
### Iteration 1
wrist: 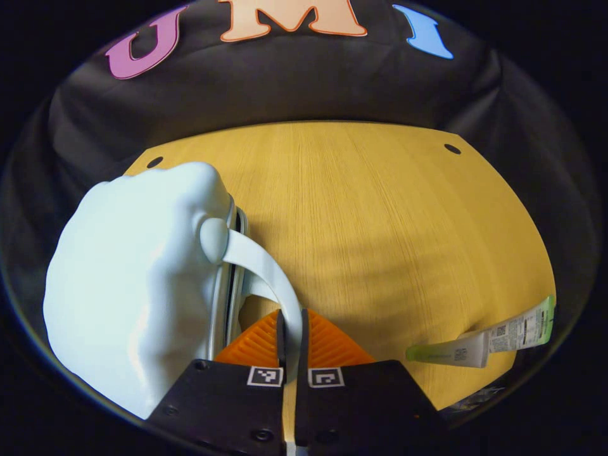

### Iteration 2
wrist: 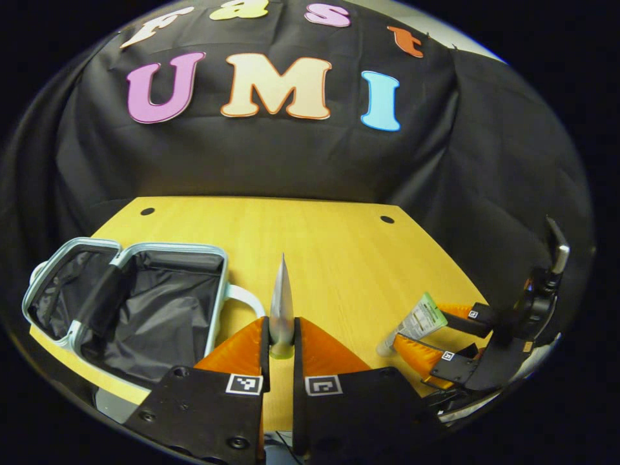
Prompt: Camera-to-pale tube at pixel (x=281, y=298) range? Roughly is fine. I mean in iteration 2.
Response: approx. 11 centimetres

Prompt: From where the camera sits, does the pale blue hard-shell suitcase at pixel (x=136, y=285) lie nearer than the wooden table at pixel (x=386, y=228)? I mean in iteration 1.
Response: yes

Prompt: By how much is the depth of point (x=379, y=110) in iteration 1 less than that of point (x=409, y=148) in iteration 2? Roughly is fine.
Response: 21 centimetres

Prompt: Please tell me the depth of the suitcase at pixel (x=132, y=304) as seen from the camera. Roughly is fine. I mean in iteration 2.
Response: approx. 23 centimetres

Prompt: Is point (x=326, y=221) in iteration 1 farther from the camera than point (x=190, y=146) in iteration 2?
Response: no

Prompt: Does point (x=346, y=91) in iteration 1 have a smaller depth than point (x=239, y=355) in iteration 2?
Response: no

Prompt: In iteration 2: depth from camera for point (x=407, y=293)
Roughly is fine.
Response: approx. 39 centimetres

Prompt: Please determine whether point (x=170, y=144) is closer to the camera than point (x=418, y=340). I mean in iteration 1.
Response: no

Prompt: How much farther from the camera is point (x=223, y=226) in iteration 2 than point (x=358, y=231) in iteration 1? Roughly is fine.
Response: 25 centimetres

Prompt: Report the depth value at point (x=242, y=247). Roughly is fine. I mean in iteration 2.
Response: approx. 45 centimetres

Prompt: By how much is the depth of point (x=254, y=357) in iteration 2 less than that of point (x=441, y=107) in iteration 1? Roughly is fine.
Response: 32 centimetres

